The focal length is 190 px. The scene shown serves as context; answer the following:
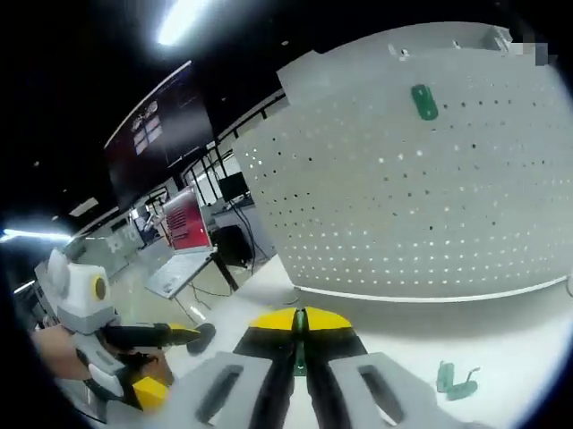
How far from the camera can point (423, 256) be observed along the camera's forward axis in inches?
9.30

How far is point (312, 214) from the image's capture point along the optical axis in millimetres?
323

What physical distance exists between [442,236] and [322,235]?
0.201m

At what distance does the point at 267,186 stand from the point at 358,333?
12.46 inches

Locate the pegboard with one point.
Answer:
(465, 205)

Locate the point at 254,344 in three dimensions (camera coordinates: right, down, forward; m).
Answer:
(-0.018, 0.051, 0.064)

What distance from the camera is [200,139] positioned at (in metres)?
0.473

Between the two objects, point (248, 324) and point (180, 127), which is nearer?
point (248, 324)

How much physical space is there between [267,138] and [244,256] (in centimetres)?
247.9

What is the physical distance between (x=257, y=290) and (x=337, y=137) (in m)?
0.453

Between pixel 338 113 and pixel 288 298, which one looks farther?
pixel 288 298

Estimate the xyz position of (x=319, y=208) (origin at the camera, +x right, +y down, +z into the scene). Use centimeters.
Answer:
(3.5, -1.8, 30.9)

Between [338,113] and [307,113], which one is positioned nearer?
[338,113]

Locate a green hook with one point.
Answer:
[298, 354]

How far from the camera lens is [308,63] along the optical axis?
84.96 inches

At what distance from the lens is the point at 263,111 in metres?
3.587

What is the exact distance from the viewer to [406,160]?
198 mm

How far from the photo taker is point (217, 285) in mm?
2180

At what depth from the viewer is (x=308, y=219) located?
0.332m
